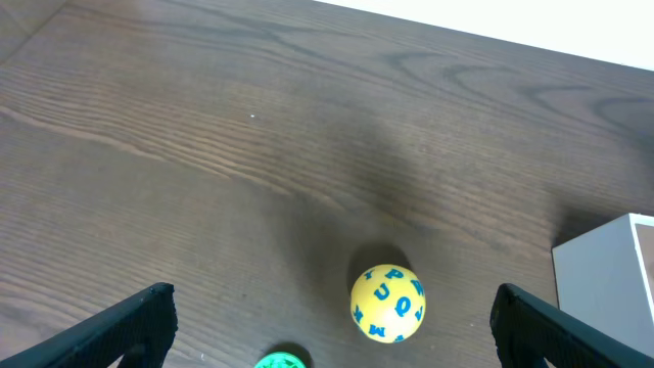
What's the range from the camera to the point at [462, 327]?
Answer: The point at [462, 327] sits 31.8 cm from the camera.
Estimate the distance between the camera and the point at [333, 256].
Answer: The z-distance from the camera to the point at [333, 256] is 34.7 cm.
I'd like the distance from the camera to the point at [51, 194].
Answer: The point at [51, 194] lies at roughly 36.8 cm from the camera.
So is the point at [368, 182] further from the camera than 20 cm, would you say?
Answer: yes
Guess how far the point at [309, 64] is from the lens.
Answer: Relative to the camera, the point at [309, 64] sits at a depth of 47.5 cm.
